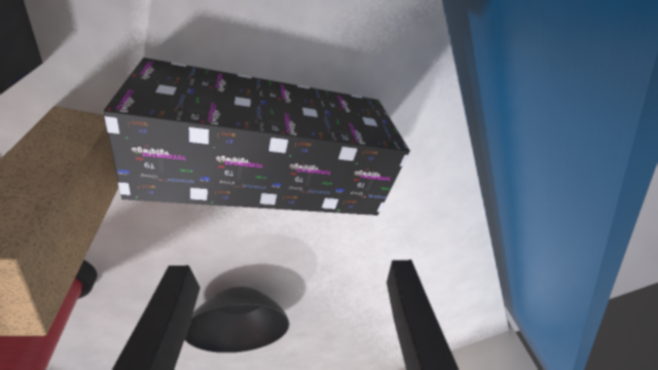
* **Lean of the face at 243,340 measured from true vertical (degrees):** 32 deg
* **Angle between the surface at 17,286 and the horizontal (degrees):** 1 deg
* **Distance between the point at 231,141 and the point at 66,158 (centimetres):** 13.1 cm
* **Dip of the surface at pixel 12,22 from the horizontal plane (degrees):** 90 deg
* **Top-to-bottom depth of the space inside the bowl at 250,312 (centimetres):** 4.9 cm
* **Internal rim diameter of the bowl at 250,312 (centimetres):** 15.7 cm
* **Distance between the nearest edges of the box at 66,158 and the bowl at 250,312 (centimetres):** 19.5 cm
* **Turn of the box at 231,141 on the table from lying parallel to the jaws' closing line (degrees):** 14 deg
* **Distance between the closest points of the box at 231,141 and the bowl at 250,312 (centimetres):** 22.8 cm
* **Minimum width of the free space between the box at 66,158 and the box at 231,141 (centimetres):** 3.1 cm
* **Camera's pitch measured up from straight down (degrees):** 42 deg
